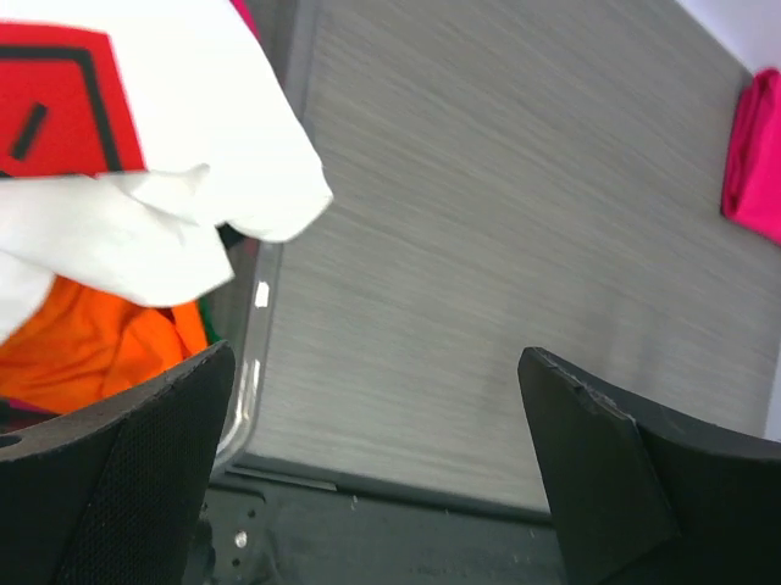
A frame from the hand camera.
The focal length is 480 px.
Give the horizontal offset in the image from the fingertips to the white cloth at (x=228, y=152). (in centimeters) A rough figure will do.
9 centimeters left

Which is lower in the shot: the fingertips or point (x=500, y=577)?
point (x=500, y=577)

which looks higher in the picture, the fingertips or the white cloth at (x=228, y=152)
the white cloth at (x=228, y=152)

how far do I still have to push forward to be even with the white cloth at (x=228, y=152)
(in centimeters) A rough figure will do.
about 15 centimeters

